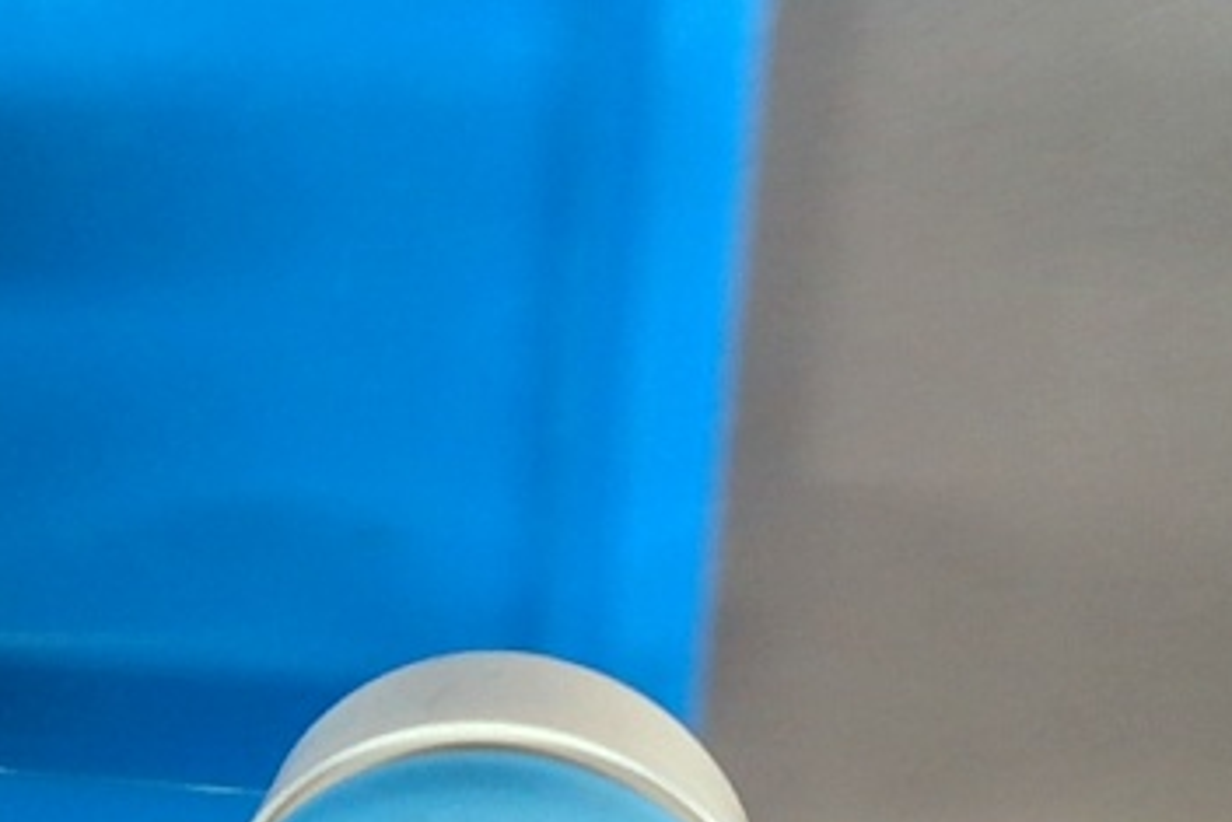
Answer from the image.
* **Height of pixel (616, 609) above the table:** 1.3 inches
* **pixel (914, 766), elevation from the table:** 0.0 inches
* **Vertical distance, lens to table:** 8.7 inches
